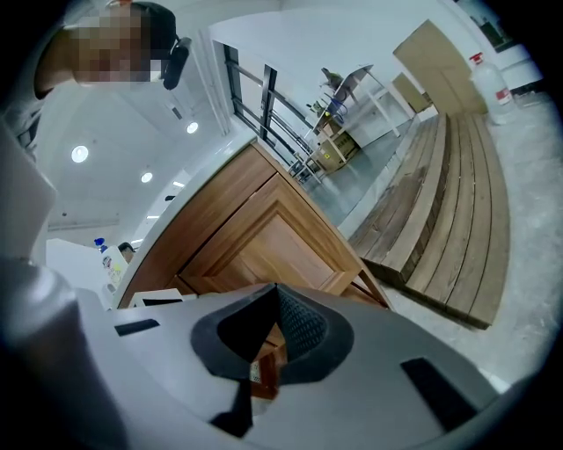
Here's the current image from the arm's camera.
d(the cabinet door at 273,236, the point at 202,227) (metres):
0.128
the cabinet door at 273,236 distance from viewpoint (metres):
0.243
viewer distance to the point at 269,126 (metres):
3.976
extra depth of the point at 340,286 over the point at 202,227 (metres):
0.046
